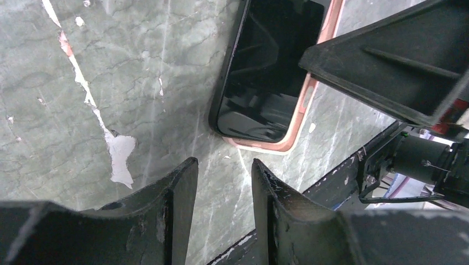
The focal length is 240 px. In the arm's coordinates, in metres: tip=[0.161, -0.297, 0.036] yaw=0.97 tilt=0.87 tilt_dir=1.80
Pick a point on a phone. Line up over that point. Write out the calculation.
Phone: pixel (266, 88)
Where the gripper would land: (203, 150)
Offset right in the image ≈ 0.042 m
Offset up in the image ≈ 0.042 m
Image right, in the arm's axes = (cos(yaw), sin(yaw)) = (cos(0.97), sin(0.97)) = (0.565, 0.825)
Image up, in the arm's axes = (-sin(yaw), cos(yaw)) = (-0.825, 0.565)
Move = offset right * image right + offset up * image up = 0.042 * (0.565, 0.825) + 0.042 * (-0.825, 0.565) = (-0.011, 0.058) m
Goal = tip + move = (0.161, -0.297) + (-0.011, 0.058) = (0.150, -0.239) m
Length of the move = sqrt((-0.011)^2 + 0.058^2) = 0.059 m
Lined up before moving (within 0.02 m)? 0.059 >= 0.02, so no
